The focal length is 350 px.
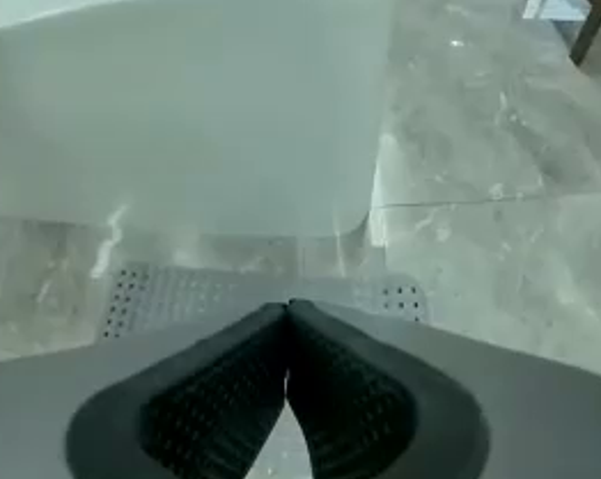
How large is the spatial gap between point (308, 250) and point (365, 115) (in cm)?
37.3

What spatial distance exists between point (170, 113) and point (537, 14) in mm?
1363

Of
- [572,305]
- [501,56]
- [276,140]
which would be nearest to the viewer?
[276,140]

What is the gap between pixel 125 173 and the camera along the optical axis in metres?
0.544

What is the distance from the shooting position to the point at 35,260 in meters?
0.797

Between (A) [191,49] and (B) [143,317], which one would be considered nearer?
(A) [191,49]

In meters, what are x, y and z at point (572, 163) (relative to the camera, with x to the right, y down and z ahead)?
(0.682, -0.146, 0.731)

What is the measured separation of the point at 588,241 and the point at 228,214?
77.6cm

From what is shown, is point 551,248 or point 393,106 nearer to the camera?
point 551,248

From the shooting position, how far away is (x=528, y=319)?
2.057 feet

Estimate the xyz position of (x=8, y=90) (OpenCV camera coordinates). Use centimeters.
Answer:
(-39.9, -17.3, 34.9)

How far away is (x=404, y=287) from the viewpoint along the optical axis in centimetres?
68.5

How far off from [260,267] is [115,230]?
1.247 ft

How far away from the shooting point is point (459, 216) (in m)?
0.726

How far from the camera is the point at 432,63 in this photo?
91.0 cm

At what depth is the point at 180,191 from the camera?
0.596 meters

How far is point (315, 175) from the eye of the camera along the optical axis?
535 millimetres

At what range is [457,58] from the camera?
0.906 m

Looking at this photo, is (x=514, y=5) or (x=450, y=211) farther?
(x=514, y=5)

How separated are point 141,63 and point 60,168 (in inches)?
14.06

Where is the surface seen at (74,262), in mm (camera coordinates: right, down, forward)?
(-550, 83, 785)

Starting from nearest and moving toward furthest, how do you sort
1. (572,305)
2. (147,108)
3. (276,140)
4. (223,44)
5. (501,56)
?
(223,44)
(147,108)
(276,140)
(572,305)
(501,56)

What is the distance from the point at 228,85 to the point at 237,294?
0.469 m
